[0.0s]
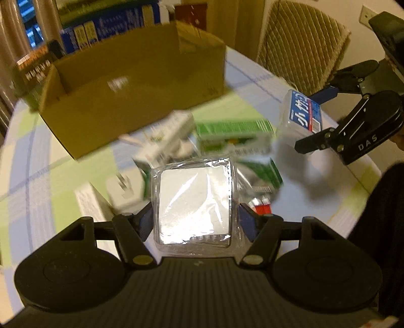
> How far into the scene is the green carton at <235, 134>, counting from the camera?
26.6 centimeters
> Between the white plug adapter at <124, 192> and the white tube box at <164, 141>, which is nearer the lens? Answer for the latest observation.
the white plug adapter
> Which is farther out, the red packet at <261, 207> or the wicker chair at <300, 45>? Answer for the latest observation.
the wicker chair
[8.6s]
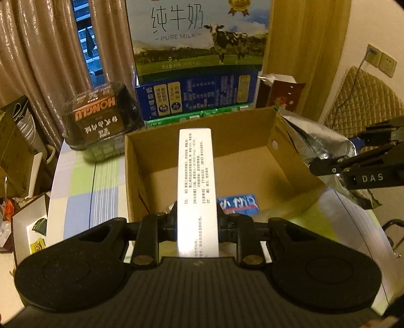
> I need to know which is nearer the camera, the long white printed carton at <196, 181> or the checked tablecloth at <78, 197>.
the long white printed carton
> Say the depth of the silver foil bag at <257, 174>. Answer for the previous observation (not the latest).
24.6 centimeters
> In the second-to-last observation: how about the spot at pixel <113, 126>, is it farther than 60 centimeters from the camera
no
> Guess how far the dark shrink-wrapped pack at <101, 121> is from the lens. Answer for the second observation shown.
36.1 centimeters
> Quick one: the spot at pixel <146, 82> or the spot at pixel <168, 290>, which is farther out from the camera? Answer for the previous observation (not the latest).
the spot at pixel <146, 82>
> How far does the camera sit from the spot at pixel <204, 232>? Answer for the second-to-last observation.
12.9 centimeters
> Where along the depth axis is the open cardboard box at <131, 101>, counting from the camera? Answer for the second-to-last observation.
28.0 centimeters
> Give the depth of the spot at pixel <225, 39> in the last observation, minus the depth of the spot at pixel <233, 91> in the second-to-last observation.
-10.7 centimeters
